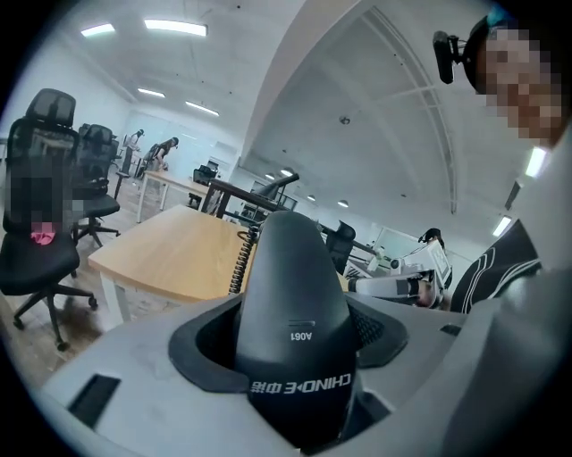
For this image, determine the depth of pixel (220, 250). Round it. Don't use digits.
fifty-four centimetres
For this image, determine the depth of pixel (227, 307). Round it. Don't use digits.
seven centimetres
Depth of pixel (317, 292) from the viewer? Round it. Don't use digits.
eight centimetres
